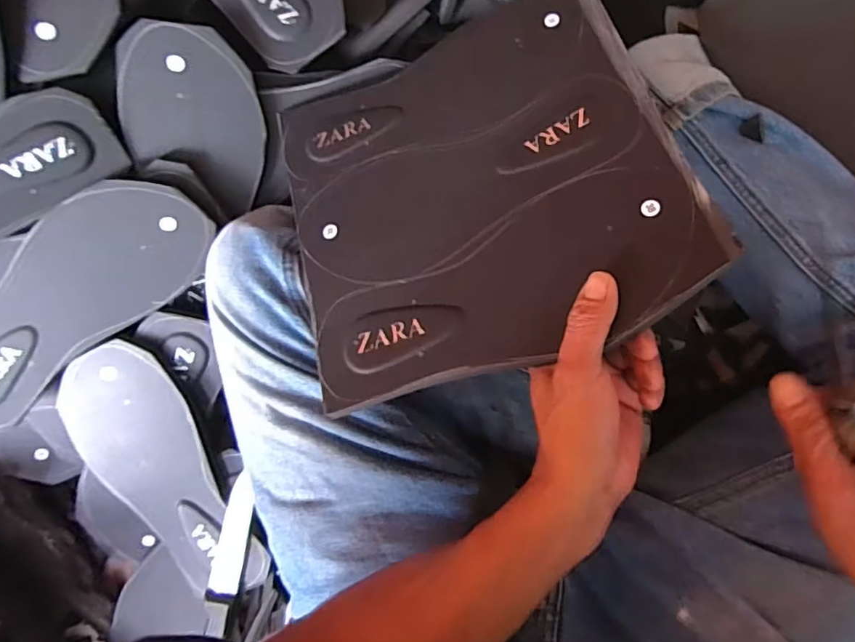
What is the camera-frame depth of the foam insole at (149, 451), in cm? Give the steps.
Edge pixels: (87, 351), (205, 588)
Real size parallel to the image plane ≈ 22.9 cm
Size in the image = √((205 - 87)² + (588 - 351)²) = 265 px
Focal length ≈ 540 px
Distance = focal length · real size / size in the image = 540 · 22.9 / 265 = 46.7 cm
